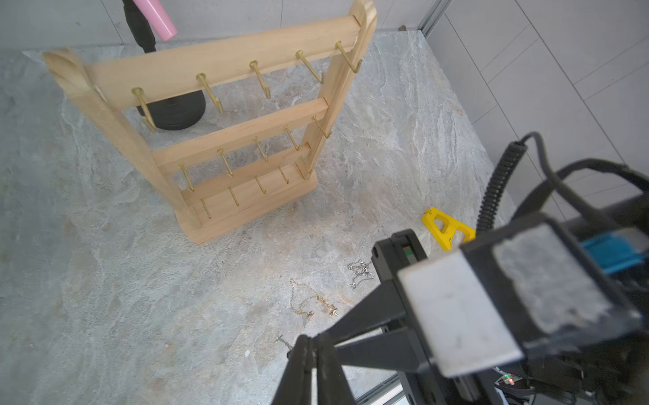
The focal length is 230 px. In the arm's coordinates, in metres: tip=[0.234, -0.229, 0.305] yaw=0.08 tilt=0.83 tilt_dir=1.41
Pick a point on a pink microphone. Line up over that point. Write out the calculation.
Pink microphone: pixel (159, 17)
Going straight down, the gripper lands at: (315, 340)
Offset right in the picture ~ -0.156 m
Offset up in the picture ~ 0.302 m
Picture right, in the arm's axes = (cos(yaw), sin(yaw)) = (cos(0.08), sin(0.08)) = (0.997, 0.080)
Picture up, in the arm's axes = (-sin(yaw), cos(yaw)) = (-0.080, 0.997)
Move = offset right * picture right + offset up * picture up = -0.156 * (0.997, 0.080) + 0.302 * (-0.080, 0.997) = (-0.180, 0.289) m
Target = tip + move = (0.234, -0.229) + (-0.180, 0.289) = (0.054, 0.060) m
Distance to move = sqrt((-0.180)**2 + 0.289**2) = 0.340 m
Lined up to begin with (within 0.02 m)? 0.340 >= 0.02, so no
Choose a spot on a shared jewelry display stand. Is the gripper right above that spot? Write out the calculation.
Shared jewelry display stand: pixel (109, 86)
Going straight down, the gripper lands at: (315, 340)
Offset right in the picture ~ -0.116 m
Offset up in the picture ~ 0.124 m
Picture right, in the arm's axes = (cos(yaw), sin(yaw)) = (cos(0.08), sin(0.08)) = (0.997, 0.080)
Picture up, in the arm's axes = (-sin(yaw), cos(yaw)) = (-0.080, 0.997)
Move = offset right * picture right + offset up * picture up = -0.116 * (0.997, 0.080) + 0.124 * (-0.080, 0.997) = (-0.126, 0.114) m
Target = tip + move = (0.234, -0.229) + (-0.126, 0.114) = (0.108, -0.115) m
Distance to move = sqrt((-0.126)**2 + 0.114**2) = 0.170 m
Lined up (within 0.02 m)? 0.170 >= 0.02, so no
